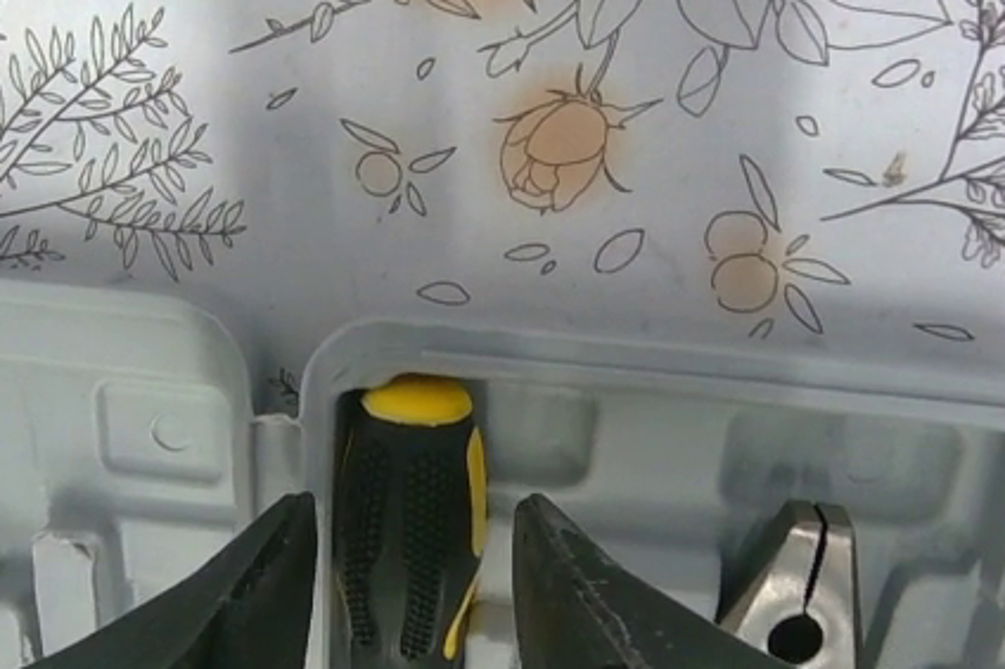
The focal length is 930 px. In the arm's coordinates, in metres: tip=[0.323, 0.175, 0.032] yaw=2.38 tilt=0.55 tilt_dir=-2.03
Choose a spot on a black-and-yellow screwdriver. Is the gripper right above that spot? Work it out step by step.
Black-and-yellow screwdriver: at (411, 487)
Going straight down, the gripper lands at: (411, 518)
Error right in the image ≈ 0.000 m
Error up in the image ≈ 0.006 m
Image right, in the arm's axes = (cos(yaw), sin(yaw)) = (cos(2.38), sin(2.38)) = (-0.724, 0.690)
Image up, in the arm's axes = (-sin(yaw), cos(yaw)) = (-0.690, -0.724)
Move = error right × image right + error up × image up = 0.000 × (-0.724, 0.690) + 0.006 × (-0.690, -0.724) = (-0.004, -0.004) m
Goal = tip + move = (0.323, 0.175) + (-0.004, -0.004) = (0.319, 0.171) m
Length of the move = √((-0.004)² + (-0.004)²) = 0.006 m
Lined up (within 0.02 m)? 0.006 < 0.02, so yes
